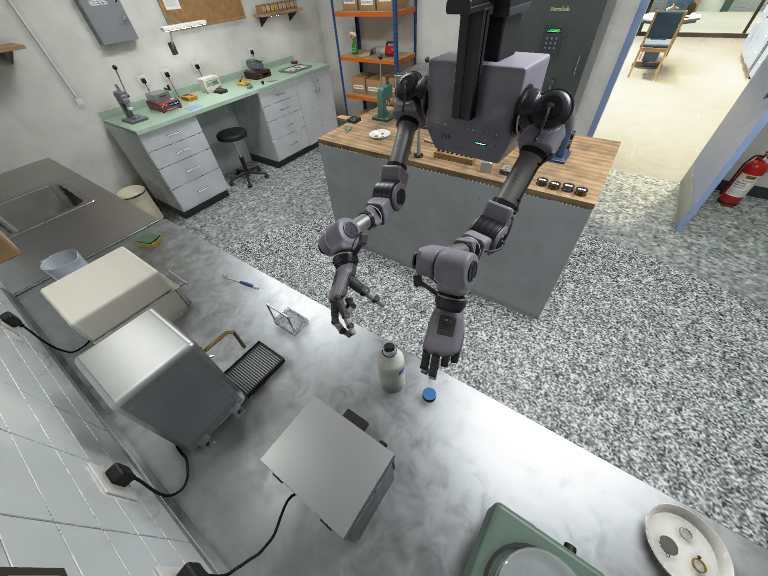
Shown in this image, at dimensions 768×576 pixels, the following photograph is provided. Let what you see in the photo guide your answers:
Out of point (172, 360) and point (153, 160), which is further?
point (153, 160)

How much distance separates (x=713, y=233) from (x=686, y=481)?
2254 mm

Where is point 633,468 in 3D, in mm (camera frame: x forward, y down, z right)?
(1470, 868, 1200)

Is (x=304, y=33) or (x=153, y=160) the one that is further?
(x=304, y=33)

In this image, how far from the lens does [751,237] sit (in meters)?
2.517

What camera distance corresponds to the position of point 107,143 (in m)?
2.926

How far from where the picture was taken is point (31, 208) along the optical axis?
6.199 feet

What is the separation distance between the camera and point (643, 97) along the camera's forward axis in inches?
192.52

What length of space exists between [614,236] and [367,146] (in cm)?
223.3

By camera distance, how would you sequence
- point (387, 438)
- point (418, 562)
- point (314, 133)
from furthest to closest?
point (314, 133)
point (387, 438)
point (418, 562)

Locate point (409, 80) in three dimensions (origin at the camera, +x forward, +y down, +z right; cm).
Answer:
(96.4, -65.4, 8.0)

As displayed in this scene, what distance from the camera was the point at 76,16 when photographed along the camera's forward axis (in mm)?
2482

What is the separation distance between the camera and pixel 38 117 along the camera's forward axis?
252.0 centimetres

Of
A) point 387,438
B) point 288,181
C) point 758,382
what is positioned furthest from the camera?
point 288,181

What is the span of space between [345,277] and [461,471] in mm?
537

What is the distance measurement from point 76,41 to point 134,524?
3.812m

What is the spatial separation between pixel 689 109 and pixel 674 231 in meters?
3.385

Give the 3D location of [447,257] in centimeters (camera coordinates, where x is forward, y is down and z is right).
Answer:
(60.4, -6.0, 12.6)

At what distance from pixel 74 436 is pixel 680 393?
2.531 m

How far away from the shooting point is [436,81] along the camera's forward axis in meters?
0.898

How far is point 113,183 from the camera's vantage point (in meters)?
3.076

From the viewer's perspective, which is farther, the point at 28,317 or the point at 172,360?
the point at 28,317

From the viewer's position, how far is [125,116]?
112.95 inches
